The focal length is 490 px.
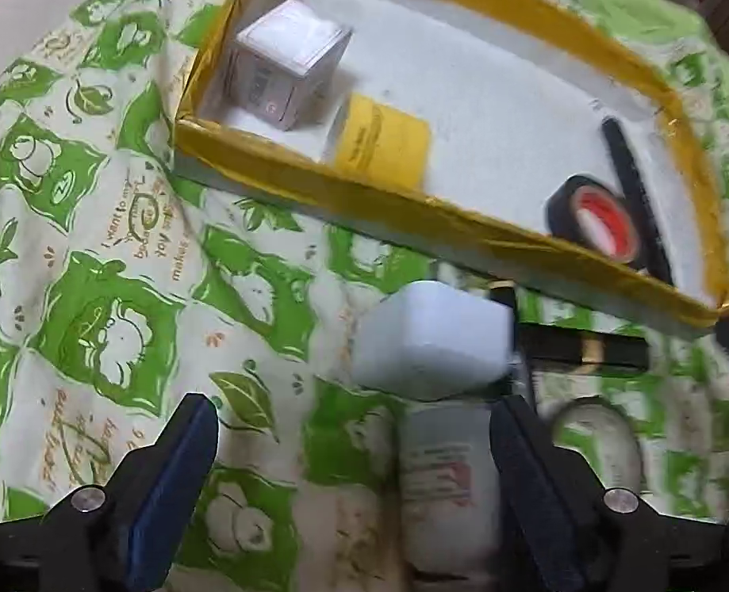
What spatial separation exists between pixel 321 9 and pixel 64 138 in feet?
0.554

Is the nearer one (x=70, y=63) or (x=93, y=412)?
(x=93, y=412)

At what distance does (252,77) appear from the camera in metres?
0.178

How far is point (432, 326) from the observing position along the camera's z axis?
0.469ft

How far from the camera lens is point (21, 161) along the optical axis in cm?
13.2

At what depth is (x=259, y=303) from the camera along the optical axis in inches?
6.34

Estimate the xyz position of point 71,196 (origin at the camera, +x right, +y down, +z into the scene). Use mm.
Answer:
(-99, -33, 141)

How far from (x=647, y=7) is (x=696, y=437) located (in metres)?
0.458

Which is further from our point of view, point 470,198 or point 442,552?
point 470,198

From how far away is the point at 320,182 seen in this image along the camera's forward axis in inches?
6.42

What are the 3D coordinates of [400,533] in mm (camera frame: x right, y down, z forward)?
(13, 80, 150)

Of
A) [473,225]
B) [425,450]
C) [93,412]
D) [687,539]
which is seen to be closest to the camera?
[687,539]

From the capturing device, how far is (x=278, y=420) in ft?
0.483

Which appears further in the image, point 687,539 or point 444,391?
point 444,391

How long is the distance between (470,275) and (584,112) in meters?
0.182

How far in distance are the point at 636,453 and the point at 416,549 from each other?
112mm

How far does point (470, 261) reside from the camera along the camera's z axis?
0.198 m

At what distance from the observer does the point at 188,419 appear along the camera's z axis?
9.8cm

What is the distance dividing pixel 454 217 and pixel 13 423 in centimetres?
15.9

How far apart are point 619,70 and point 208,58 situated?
0.926 feet

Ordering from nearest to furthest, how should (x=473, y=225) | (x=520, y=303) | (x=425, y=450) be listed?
(x=425, y=450), (x=473, y=225), (x=520, y=303)

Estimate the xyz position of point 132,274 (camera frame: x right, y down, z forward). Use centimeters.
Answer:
(-7.3, -0.6, 14.1)

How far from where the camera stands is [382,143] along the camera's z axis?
0.164 m
